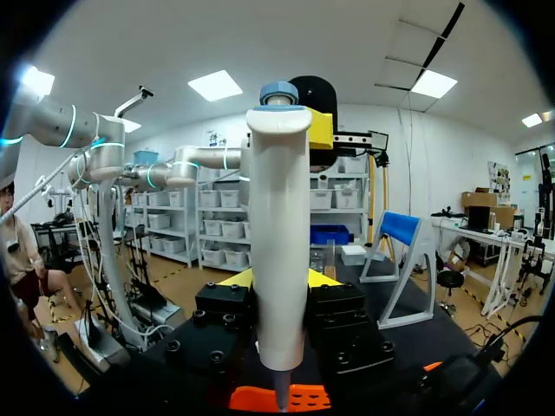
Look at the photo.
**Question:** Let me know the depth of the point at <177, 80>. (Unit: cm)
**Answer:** About 174 centimetres.

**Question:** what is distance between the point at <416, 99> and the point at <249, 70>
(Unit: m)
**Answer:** About 2.52 metres.

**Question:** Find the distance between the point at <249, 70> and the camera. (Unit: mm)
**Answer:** About 1812 millimetres.

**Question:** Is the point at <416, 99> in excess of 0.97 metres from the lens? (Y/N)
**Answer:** Y.

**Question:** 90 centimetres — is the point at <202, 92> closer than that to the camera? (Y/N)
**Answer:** N.

